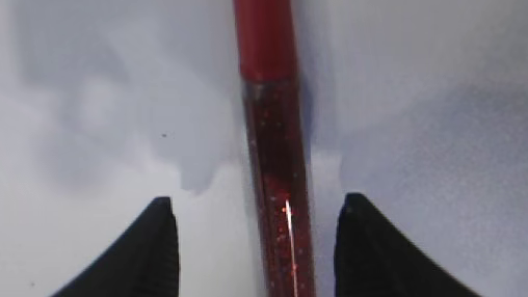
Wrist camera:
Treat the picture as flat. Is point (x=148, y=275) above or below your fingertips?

below

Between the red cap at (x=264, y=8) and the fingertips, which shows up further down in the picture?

the fingertips

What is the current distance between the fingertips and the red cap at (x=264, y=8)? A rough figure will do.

about 0.05 metres

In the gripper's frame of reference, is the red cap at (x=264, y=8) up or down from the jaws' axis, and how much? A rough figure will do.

up by 0.05 metres

